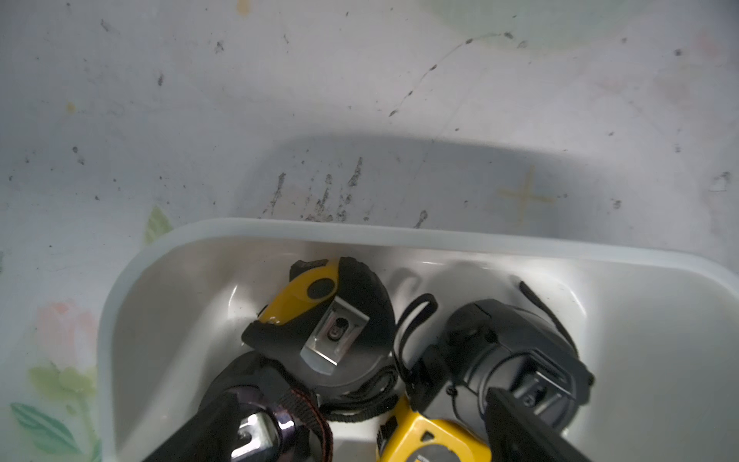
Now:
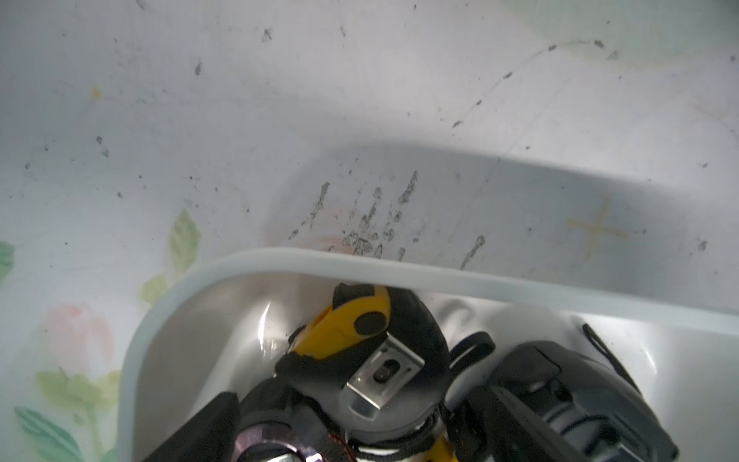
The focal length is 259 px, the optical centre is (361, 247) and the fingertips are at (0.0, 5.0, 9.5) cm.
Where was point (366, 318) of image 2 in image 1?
[318, 285]
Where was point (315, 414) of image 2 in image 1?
[280, 375]
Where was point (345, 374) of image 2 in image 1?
[303, 336]
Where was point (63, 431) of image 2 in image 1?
[57, 422]
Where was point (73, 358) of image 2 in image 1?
[63, 352]
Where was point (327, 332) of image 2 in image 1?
[285, 300]
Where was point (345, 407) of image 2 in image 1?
[305, 366]
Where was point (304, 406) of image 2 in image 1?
[269, 368]
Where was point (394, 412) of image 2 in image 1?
[349, 366]
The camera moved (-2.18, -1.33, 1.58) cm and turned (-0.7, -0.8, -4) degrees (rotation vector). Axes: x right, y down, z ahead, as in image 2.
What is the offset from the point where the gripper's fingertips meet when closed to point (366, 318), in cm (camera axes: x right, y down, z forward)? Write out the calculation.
In image 1: (318, 285)
Lens distortion: small
Corrected for the turn = (318, 285) rotated by (0.7, 0.8, 4) degrees = (319, 279)
Disparity in x = 319 - 366 = -47 px
Pixels from centre = 319 - 361 = -42 px
Depth = (focal length × move right - pixels from centre × move ahead) / disparity = (259 × (-2.18) - (-42) × 1.58) / (-47) = (-564.62 - (-66.36)) / (-47) = -498.26 / (-47) = 10.6 cm
Right of the camera ≈ 0.2 cm
Down from the camera ≈ 2.7 cm
From the fingertips = (right, down, depth) - fingertips = (0.2, 2.7, 10.6) - (0.0, 5.0, 9.5) = (0.2, -2.3, 1.1) cm
Would the fingertips close on that exact spot? no
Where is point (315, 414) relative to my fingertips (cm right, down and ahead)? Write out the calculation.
In image 1: (280, 375)
Lens distortion: small
Corrected for the turn = (280, 375) rotated by (0.7, 0.8, 4) degrees = (276, 365)
Disparity in y = 365 - 414 = -49 px
Pixels from centre = 365 - 247 = 118 px
Depth = (focal length × move down - pixels from centre × move ahead) / disparity = (259 × (-1.33) - 118 × 1.58) / (-49) = (-344.47 - 186.44) / (-49) = -530.91 / (-49) = 10.8 cm
Right of the camera ≈ -1.9 cm
Down from the camera ≈ 6.5 cm
From the fingertips = (right, down, depth) - fingertips = (-1.9, 6.5, 10.8) - (0.0, 5.0, 9.5) = (-1.9, 1.5, 1.3) cm
Would the fingertips close on that exact spot? no
